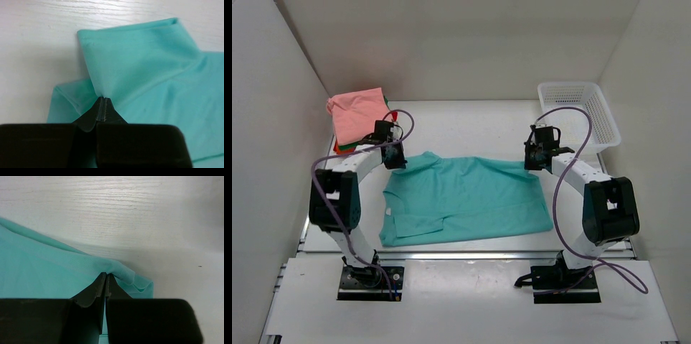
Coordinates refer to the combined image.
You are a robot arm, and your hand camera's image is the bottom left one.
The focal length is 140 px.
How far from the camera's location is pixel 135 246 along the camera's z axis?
19.5cm

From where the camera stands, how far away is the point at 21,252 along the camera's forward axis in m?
0.220

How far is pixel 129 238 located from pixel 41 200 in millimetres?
140

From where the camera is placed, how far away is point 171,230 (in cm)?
18.5

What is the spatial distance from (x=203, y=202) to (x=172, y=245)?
6.4 cm

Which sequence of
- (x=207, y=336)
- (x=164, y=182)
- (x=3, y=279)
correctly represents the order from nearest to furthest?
1. (x=164, y=182)
2. (x=207, y=336)
3. (x=3, y=279)

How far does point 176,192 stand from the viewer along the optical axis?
174 millimetres

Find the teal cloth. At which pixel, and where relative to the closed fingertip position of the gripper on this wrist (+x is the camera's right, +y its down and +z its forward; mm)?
[42, 273], offset (-110, 3, 77)

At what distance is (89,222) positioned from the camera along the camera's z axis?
0.196 meters

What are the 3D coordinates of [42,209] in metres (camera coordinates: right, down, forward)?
(-0.103, -0.078, 0.201)

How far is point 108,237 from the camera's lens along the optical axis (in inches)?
7.78

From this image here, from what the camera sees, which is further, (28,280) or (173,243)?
(28,280)

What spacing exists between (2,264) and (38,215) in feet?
0.363

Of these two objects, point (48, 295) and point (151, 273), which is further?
point (48, 295)

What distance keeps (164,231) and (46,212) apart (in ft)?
0.565

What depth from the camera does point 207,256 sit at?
0.186 meters

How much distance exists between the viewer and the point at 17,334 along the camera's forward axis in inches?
1.15

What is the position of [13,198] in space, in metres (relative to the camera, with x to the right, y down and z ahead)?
(-0.147, -0.096, 0.203)
